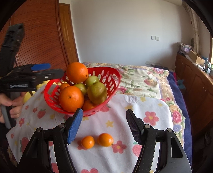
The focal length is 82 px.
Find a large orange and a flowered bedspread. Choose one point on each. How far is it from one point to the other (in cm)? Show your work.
Large orange: pixel (77, 72), depth ≈ 26.4 cm
Flowered bedspread: pixel (139, 79), depth ≈ 85.1 cm
Offset in the image plane ≈ 49.0 cm
Depth offset = 85.1 − 26.4 = 58.7 cm
Total distance = √(offset in the image plane² + depth offset²) = √(49.0² + 58.7²) = 76.5 cm
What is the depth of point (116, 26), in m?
1.39
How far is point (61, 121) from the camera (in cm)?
23.6
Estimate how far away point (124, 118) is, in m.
0.23
